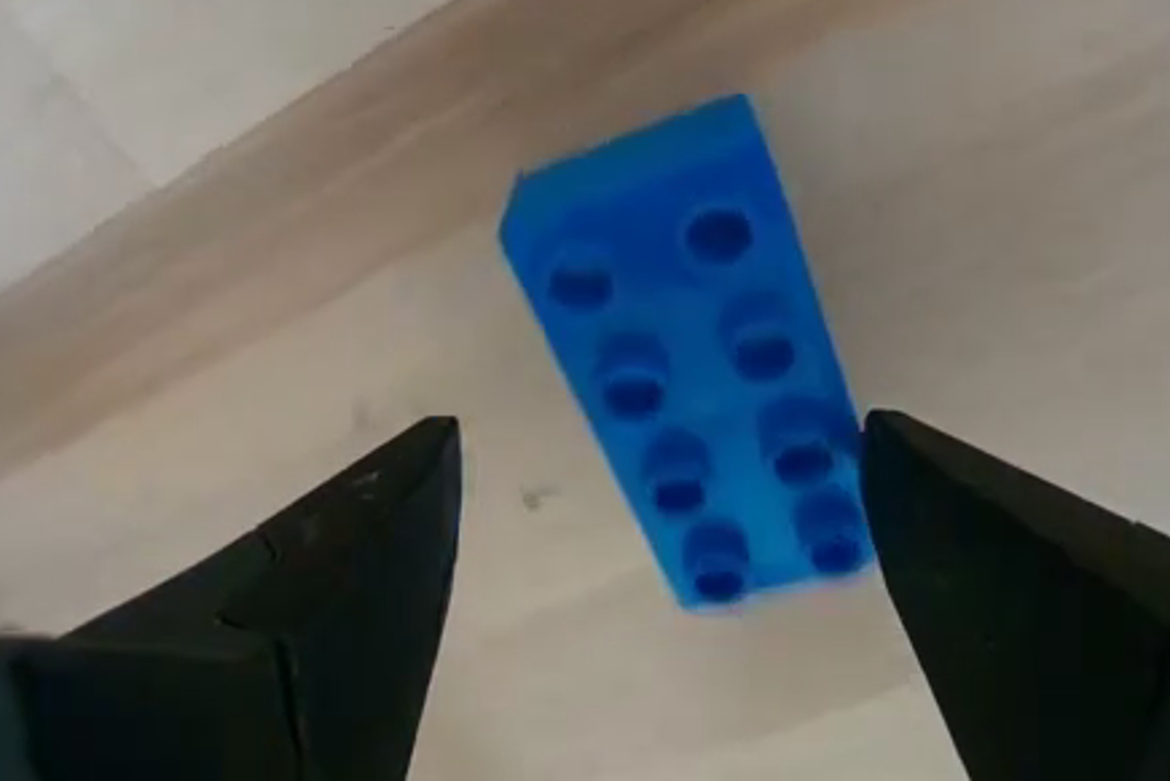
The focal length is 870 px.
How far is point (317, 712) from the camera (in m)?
0.065
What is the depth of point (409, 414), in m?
0.145
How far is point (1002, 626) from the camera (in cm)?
7.5
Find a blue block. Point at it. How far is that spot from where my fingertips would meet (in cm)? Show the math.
Where the fingertips would meet: at (654, 458), depth ~ 11.0 cm
Blue block: at (693, 350), depth ~ 10.7 cm
Forward = object depth - fingertip depth = 10.7 - 11.0 = -0.3 cm
Right of the fingertips ~ 0.5 cm
Down from the fingertips ~ -1.4 cm
Straight-line distance = sqrt(forward**2 + right**2 + down**2) = sqrt((-0.3)**2 + 0.5**2 + (-1.4)**2) = 1.5 cm
